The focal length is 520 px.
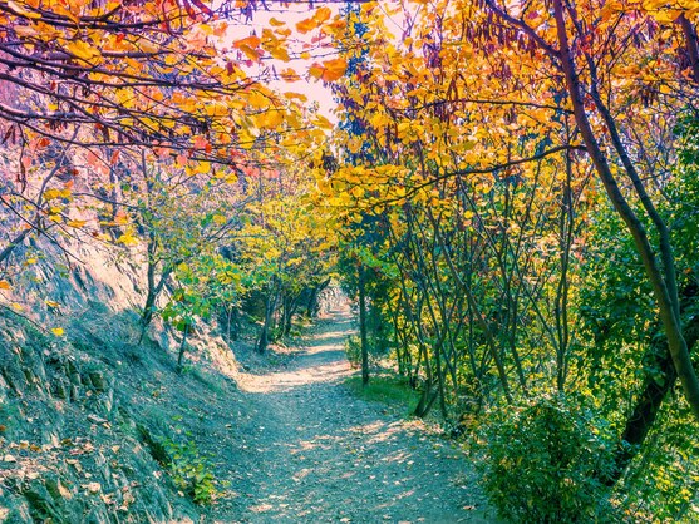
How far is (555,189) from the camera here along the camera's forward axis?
23.4ft

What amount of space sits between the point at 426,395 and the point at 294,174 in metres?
11.1

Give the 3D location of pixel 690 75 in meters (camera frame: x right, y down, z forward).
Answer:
(2.70, -1.48, 4.16)

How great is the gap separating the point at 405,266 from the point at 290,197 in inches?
343

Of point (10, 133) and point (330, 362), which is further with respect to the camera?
point (330, 362)

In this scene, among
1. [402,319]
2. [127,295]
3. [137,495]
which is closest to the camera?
[137,495]

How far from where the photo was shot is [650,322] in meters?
5.35

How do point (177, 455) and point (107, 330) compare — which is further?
point (107, 330)

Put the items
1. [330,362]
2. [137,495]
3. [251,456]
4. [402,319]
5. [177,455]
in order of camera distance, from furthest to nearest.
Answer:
[330,362] → [402,319] → [251,456] → [177,455] → [137,495]

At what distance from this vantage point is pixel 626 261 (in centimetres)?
524

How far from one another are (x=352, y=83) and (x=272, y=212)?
10462 mm

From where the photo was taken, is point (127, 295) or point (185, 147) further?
point (127, 295)

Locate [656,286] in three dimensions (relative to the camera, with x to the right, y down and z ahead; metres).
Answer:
(1.72, 0.14, 2.94)

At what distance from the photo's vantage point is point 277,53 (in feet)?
6.30

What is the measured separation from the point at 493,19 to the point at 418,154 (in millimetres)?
3009

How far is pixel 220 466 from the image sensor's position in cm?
762

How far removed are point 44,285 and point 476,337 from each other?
7.59m

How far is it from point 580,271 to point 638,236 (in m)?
4.19

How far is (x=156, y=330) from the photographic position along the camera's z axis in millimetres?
11700

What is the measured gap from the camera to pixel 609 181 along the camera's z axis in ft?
10.0

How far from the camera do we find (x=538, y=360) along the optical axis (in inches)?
363

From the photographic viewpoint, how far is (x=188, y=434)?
26.3 ft

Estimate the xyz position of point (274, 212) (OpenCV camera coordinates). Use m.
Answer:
(-2.54, -1.67, 17.34)
